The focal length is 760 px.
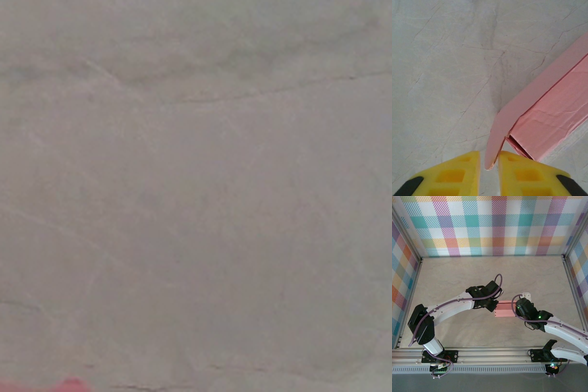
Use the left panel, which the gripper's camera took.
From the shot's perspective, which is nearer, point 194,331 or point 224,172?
point 194,331

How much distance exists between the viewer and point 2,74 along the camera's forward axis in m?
0.257

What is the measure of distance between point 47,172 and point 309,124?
0.087 meters

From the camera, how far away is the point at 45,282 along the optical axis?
0.224 metres

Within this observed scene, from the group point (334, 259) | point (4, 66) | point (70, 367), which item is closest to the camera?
point (70, 367)

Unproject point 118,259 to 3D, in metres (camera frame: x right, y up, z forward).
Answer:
(-0.024, -0.019, 0.230)

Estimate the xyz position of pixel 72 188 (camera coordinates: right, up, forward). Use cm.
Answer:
(-3.9, 0.2, 23.9)

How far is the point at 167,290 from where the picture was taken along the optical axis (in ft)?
0.742

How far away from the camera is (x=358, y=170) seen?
251mm

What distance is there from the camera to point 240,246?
23.5 cm

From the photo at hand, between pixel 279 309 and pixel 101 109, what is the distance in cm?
8.8

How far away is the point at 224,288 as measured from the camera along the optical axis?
228 millimetres

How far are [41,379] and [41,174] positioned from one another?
0.219 feet

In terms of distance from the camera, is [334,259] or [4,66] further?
[4,66]

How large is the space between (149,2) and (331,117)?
75 mm

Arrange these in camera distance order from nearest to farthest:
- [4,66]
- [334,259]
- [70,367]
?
[70,367] < [334,259] < [4,66]

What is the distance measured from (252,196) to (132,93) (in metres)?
0.054

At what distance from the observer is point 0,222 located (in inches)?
9.11

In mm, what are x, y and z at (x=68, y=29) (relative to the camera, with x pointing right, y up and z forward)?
(-45, 58, 268)

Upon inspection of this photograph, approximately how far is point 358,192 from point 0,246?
0.369 feet

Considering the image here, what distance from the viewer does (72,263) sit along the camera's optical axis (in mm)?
227

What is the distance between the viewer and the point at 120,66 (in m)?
0.263
